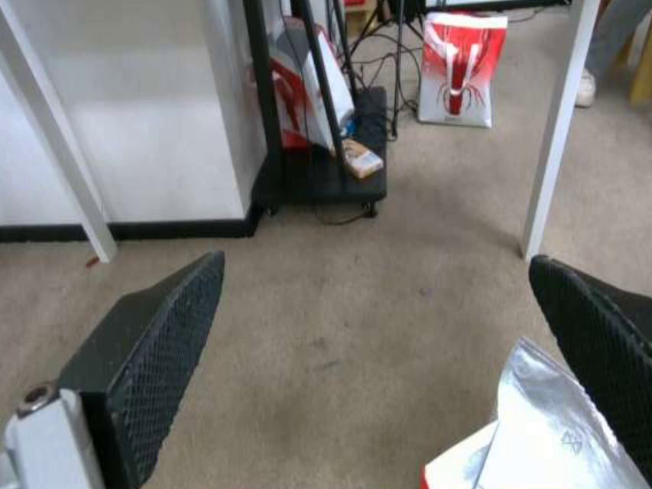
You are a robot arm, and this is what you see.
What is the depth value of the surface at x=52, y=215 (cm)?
Approximately 119.7 centimeters
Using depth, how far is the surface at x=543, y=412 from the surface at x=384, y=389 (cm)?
Approximately 37.9 centimeters
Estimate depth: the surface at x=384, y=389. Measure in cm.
Approximately 74.4 centimeters
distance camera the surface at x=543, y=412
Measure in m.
Approximately 0.394 meters
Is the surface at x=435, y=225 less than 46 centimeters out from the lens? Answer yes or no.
No
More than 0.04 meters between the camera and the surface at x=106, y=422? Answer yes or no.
Yes
